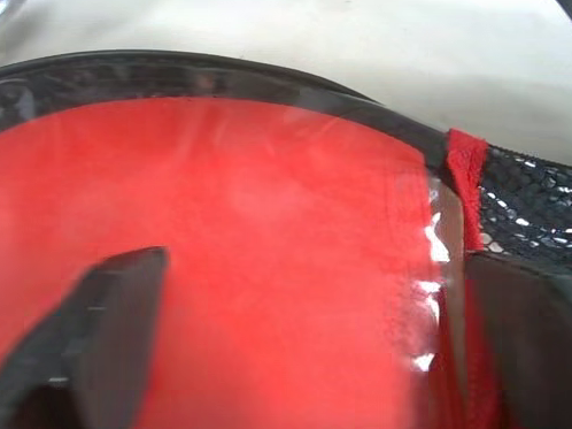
Query: So is pixel (168, 75) further from the camera than 6 centimetres, would you say?
Result: yes
Query: So is pixel (292, 148) further from the camera than 8.7 centimetres, would you say?
Result: yes
Query: So is pixel (438, 229) further from the camera than 6 centimetres, would you say?
Result: yes
Query: So is pixel (402, 404) further from the camera than 20 centimetres, would you say?
Result: no
Query: So is pixel (168, 400) further from the camera than 20 centimetres, would you say?
Result: no
Query: So is pixel (406, 360) further from the camera than 22 centimetres, would you say?
Result: no
